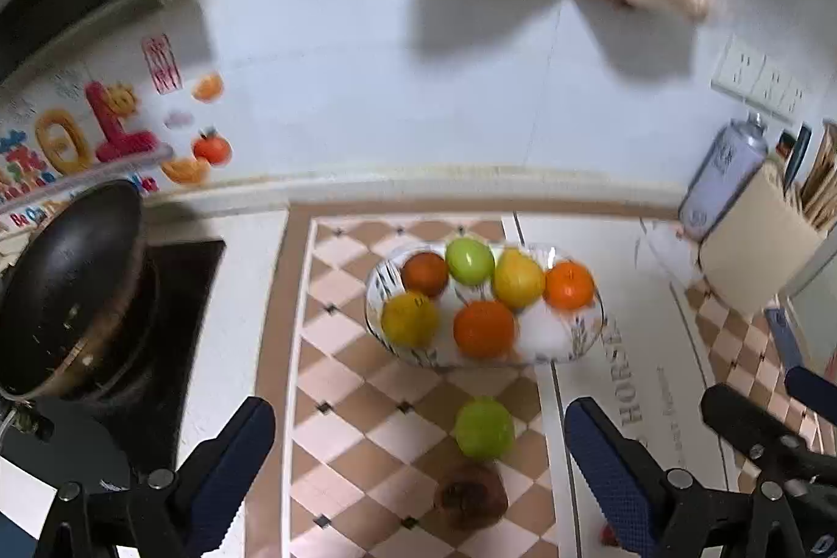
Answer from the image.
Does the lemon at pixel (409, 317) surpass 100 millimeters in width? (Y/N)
N

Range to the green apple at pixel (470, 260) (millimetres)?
About 413 millimeters

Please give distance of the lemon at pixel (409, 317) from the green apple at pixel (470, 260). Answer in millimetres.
About 101 millimeters

